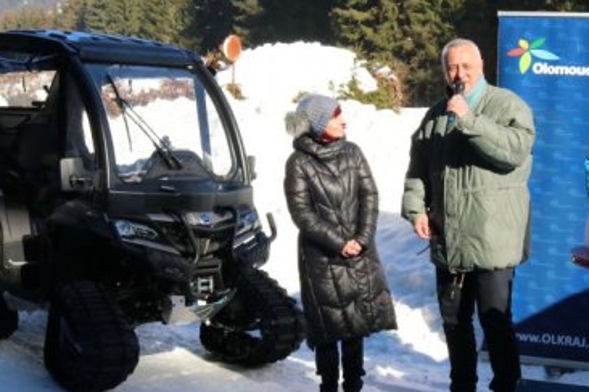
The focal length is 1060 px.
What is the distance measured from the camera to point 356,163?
6026 millimetres

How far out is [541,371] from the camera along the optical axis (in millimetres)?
8026

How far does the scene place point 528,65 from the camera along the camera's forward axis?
7.82 metres

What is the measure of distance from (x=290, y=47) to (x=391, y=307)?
2889 cm

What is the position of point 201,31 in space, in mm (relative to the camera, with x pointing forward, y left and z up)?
(76411, 6618, 11843)

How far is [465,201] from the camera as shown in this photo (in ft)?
17.9

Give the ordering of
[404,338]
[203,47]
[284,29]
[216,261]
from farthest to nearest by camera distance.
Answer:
[203,47], [284,29], [404,338], [216,261]

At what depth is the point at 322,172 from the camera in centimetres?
594

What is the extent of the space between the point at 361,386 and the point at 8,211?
2797mm

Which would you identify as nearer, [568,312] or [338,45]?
[568,312]

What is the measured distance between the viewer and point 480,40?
1789 inches

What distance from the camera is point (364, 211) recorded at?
235 inches

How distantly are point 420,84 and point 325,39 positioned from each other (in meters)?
11.8

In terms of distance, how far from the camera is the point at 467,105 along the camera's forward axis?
5.09m

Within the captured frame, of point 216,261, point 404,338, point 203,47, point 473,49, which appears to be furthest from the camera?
point 203,47

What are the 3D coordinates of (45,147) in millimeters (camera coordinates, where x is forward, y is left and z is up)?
(7128, 1643, 327)

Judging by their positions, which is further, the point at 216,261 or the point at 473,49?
the point at 216,261

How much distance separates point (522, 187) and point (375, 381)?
2.01m

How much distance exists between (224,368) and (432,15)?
41335mm

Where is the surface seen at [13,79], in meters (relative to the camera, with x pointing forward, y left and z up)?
(7.99, 2.08, 0.87)

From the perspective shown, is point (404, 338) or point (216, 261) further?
point (404, 338)

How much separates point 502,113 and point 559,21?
102 inches

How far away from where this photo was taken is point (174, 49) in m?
7.20
